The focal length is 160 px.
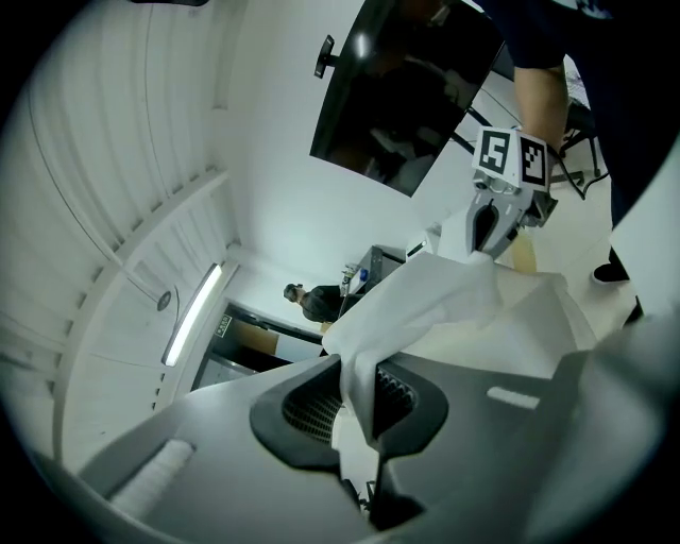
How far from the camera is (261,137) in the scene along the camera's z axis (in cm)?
113.6

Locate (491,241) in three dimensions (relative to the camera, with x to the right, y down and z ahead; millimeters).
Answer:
(212, -36, 179)

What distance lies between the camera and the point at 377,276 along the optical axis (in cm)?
168.2

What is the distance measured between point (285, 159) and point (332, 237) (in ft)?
3.322

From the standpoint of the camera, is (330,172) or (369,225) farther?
(369,225)

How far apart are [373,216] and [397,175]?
0.751m

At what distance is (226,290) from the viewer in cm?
228.4

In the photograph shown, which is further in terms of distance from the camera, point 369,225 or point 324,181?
point 369,225

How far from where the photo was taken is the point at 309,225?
1.887 metres

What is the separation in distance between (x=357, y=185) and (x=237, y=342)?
3084 mm

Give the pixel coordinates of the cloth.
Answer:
(447, 302)

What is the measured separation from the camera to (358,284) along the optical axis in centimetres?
193.5

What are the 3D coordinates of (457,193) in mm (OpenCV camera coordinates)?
(1063, -676, 1224)

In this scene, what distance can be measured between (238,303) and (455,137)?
3.195 m

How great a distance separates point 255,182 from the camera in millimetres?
1513

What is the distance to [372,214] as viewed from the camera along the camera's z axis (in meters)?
1.604

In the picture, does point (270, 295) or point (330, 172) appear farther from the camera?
point (270, 295)

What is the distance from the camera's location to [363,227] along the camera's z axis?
5.785 feet
